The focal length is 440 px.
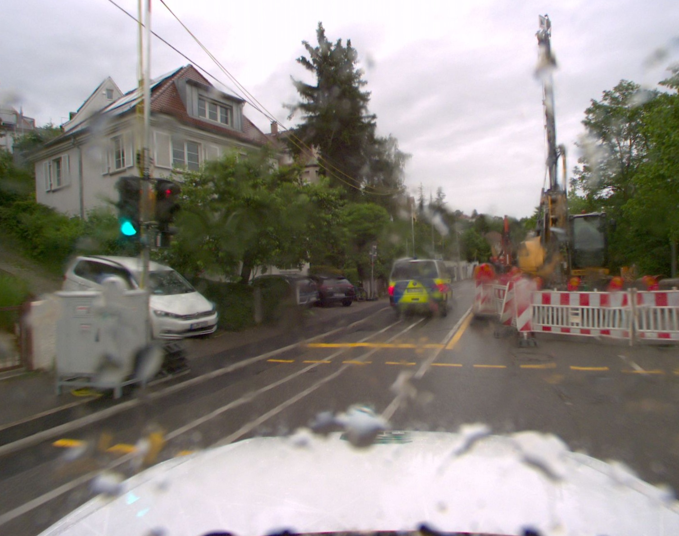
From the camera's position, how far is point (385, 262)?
87.0ft

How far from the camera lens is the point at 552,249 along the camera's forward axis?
13186 mm

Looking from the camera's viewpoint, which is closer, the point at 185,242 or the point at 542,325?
the point at 542,325

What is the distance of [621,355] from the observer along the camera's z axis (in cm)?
703

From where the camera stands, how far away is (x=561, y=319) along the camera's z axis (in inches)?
411

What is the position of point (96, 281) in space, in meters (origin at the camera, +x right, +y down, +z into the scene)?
(-6.04, 0.34, 11.41)

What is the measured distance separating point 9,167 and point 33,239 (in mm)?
32143

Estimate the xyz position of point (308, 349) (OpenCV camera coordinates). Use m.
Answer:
(-0.61, 1.68, 9.19)

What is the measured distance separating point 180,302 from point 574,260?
10928 mm

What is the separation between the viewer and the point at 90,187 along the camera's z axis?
2158 centimetres

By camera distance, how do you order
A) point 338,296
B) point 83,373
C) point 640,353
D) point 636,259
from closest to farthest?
point 83,373, point 640,353, point 338,296, point 636,259

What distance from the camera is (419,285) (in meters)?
13.7

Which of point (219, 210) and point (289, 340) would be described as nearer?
point (289, 340)

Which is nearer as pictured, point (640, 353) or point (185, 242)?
point (640, 353)

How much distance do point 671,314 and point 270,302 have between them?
39.1 feet

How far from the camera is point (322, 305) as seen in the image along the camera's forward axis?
20.5 metres

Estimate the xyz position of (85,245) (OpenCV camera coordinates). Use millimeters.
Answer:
(-8624, -776, 15614)

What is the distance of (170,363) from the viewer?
6825mm

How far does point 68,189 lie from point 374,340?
2004 cm

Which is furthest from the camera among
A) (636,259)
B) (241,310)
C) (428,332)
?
(636,259)

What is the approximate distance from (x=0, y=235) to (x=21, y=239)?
2.01m

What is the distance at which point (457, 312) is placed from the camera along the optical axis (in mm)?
15557

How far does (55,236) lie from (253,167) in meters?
9.33
